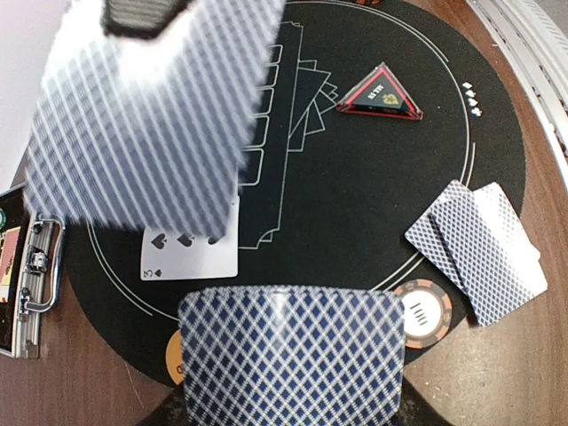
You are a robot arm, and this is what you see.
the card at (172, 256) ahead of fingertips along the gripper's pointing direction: 12.0 centimeters
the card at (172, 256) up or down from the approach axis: down
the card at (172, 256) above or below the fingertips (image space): above
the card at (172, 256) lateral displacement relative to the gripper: left by 9.3 centimeters
